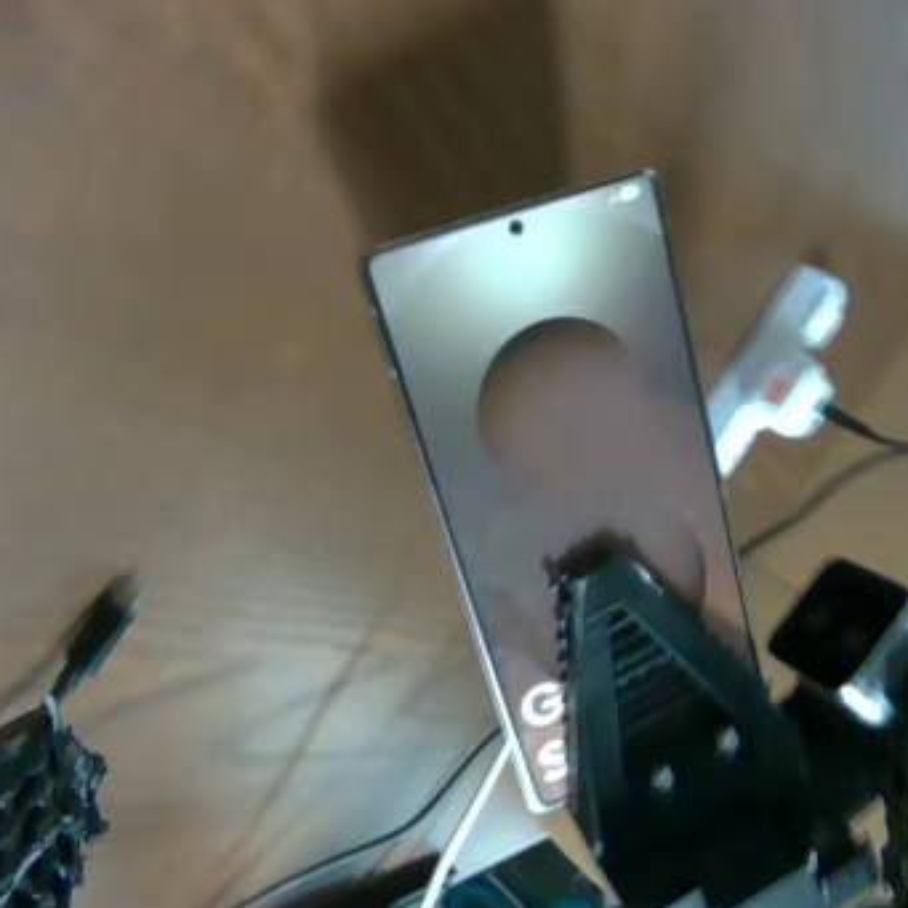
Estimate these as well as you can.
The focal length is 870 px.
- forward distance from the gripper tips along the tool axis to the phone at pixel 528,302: 12.9 cm.
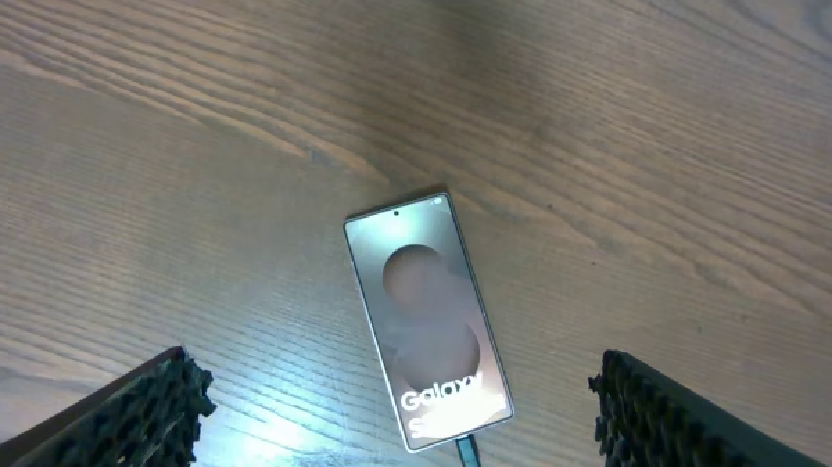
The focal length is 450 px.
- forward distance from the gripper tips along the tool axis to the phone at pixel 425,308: 18.1 cm.
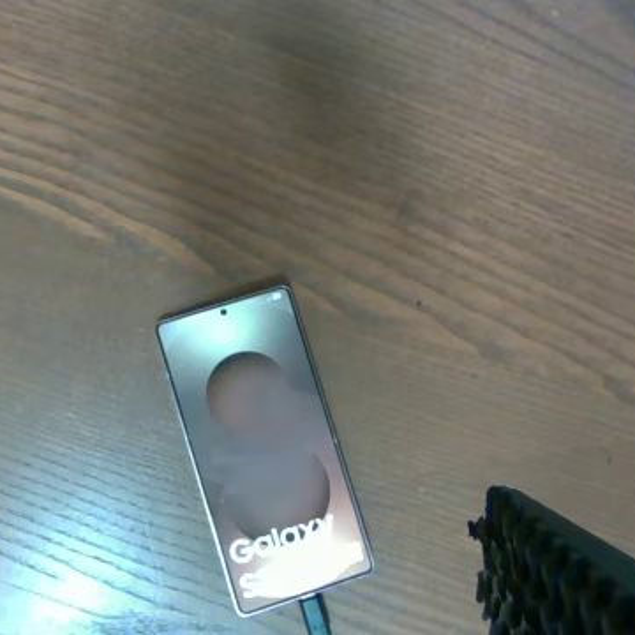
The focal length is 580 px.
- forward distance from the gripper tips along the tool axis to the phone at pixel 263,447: 17.7 cm.
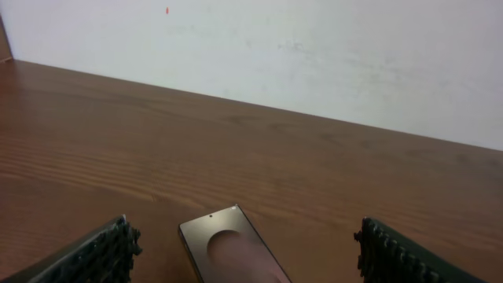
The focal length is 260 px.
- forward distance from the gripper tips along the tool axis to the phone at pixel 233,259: 10.8 cm.
